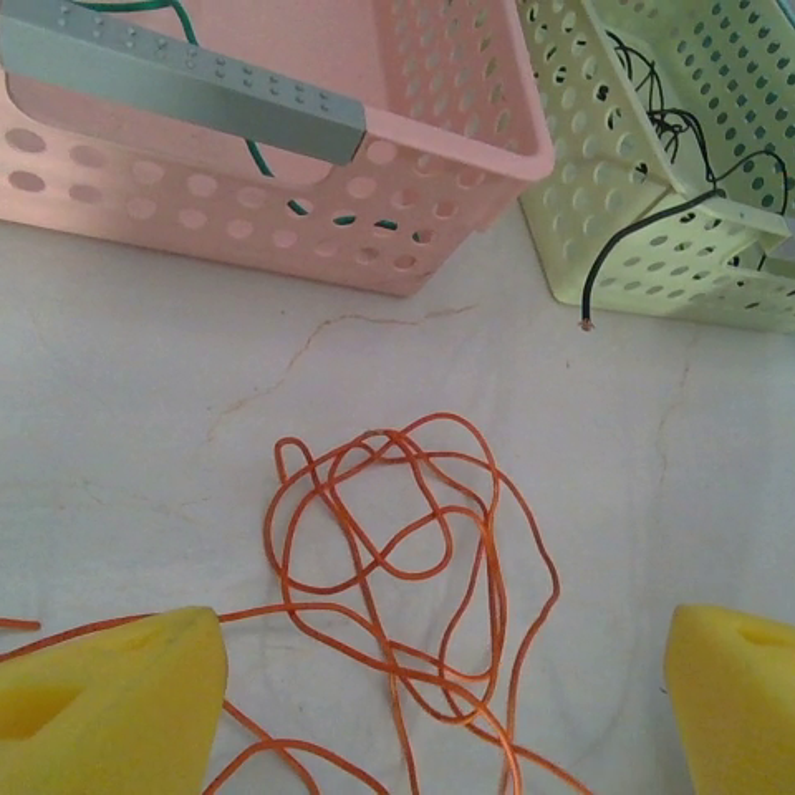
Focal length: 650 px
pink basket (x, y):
(x=236, y=216)
